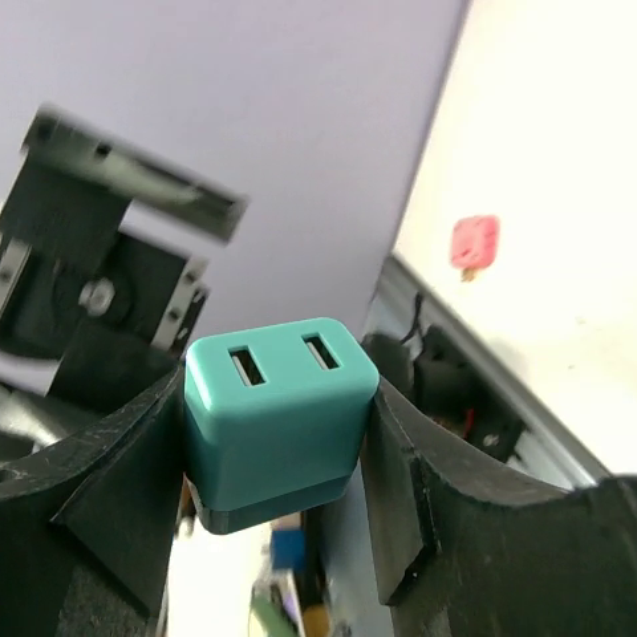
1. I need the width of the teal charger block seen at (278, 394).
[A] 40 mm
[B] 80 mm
[A] 40 mm
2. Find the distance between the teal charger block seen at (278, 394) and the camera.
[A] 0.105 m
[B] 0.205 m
[A] 0.105 m
